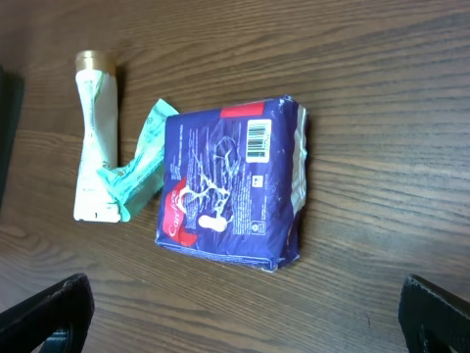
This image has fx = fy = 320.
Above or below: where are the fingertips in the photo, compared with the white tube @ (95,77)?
below
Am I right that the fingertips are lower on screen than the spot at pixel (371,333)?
no
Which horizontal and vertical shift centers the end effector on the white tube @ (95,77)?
left: 7 in, then up: 1 in
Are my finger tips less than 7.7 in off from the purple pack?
yes
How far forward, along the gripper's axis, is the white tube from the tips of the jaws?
around 13 in
